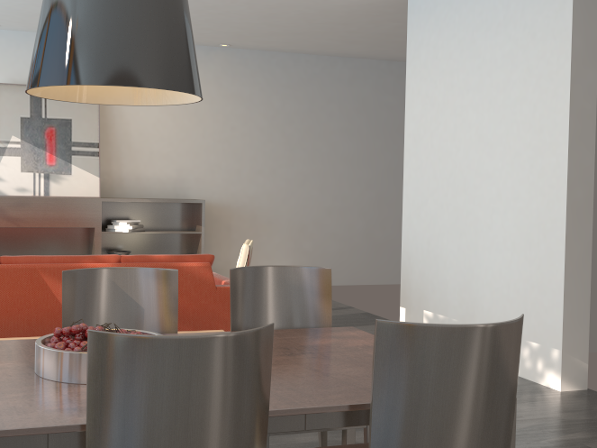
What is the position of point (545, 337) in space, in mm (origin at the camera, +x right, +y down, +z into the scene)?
(1697, 780, 5587)

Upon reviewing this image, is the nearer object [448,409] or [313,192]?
[448,409]

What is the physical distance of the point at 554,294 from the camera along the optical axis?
5.50m

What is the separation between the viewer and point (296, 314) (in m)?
3.61

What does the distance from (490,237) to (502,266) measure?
0.26 meters

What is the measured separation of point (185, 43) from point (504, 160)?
4021 millimetres

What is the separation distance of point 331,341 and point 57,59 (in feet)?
5.06

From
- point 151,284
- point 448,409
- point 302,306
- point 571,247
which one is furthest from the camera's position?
point 571,247

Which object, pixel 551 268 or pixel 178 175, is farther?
pixel 178 175

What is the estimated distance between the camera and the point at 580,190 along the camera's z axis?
213 inches

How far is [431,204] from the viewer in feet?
23.0

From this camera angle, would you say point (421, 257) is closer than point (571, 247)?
No

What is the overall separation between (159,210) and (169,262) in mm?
4767

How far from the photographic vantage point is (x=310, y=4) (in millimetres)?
7861

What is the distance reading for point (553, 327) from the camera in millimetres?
5509

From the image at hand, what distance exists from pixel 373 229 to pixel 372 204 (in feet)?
1.16

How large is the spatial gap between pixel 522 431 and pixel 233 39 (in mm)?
6602

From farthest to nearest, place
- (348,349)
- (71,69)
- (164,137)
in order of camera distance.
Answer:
(164,137)
(348,349)
(71,69)

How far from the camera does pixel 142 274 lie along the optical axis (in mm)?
3376

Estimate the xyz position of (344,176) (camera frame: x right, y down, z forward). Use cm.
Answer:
(63, -66, 1106)

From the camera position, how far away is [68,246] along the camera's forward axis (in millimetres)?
9127

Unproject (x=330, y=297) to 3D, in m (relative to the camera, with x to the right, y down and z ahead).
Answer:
(0.14, 0.33, 3.58)

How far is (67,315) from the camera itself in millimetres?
3183
